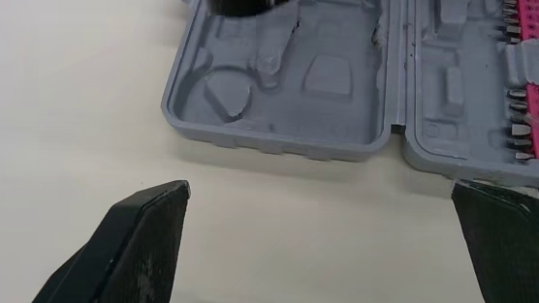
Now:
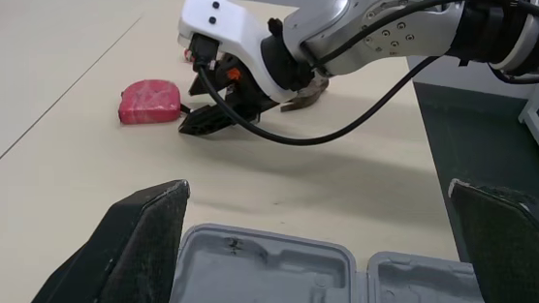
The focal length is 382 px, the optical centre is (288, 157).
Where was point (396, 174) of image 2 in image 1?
out of view
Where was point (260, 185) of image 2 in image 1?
out of view
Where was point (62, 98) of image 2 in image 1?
out of view
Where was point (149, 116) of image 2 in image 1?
out of view
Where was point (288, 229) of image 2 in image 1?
out of view
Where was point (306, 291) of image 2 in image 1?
out of view
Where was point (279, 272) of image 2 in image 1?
out of view
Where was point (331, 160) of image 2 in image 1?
out of view
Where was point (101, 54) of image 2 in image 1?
out of view
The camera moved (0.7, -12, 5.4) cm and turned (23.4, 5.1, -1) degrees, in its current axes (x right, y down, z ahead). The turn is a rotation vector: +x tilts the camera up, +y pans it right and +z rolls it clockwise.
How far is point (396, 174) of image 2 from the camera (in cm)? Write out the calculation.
Match in image 1: out of view, so can't triangulate
Estimated depth ~ 35.6 cm
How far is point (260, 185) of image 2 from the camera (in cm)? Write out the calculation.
Match in image 1: out of view, so can't triangulate
Estimated depth ~ 33.3 cm
